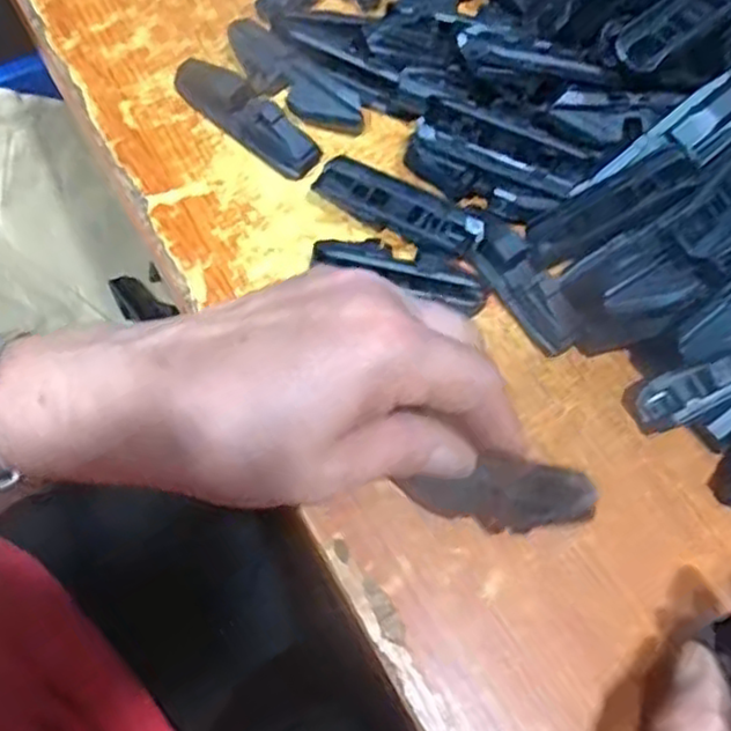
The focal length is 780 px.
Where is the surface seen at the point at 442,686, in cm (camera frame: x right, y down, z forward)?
(2.7, 11.4, 27.8)

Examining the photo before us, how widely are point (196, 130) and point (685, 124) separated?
205mm

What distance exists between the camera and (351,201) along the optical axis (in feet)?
1.088

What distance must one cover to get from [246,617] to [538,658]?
0.252m

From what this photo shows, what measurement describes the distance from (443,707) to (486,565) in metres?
0.052

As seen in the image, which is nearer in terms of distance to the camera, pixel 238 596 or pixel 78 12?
pixel 78 12

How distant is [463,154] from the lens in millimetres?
325

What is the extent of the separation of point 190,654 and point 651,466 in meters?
0.315

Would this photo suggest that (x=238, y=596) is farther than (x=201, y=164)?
Yes

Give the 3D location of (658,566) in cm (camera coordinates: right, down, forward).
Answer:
(11.2, 7.7, 30.1)

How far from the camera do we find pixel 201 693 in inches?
19.02

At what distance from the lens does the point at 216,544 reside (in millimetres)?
489

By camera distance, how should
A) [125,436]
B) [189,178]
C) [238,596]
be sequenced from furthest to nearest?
[238,596], [189,178], [125,436]

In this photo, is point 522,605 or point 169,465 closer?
point 169,465

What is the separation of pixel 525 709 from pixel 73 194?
638mm

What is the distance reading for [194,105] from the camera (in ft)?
1.145

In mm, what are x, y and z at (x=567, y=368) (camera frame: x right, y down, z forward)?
(84, 1, 327)

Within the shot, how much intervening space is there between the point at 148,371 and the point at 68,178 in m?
0.584

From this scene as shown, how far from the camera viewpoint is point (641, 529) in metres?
0.306

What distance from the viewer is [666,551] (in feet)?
0.995

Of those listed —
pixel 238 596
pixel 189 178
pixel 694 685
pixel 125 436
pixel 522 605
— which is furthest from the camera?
pixel 238 596

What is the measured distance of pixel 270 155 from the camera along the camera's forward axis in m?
0.343

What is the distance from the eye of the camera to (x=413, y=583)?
0.288 m
